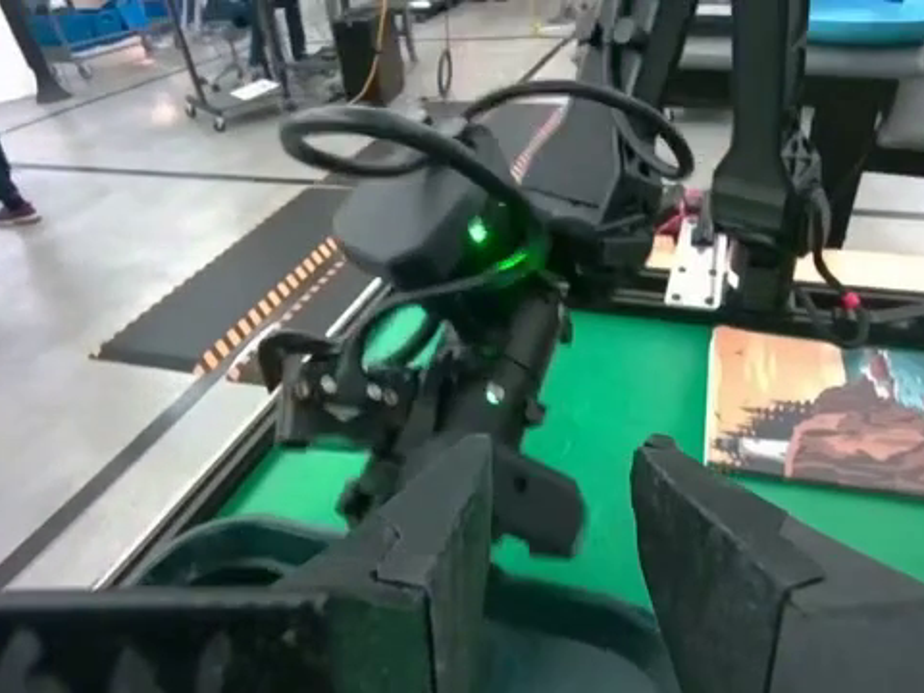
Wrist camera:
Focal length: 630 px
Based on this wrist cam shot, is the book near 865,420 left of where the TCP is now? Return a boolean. False
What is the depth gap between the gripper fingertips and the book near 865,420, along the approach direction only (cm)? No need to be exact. 32 cm.
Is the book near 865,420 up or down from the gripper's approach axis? Down.
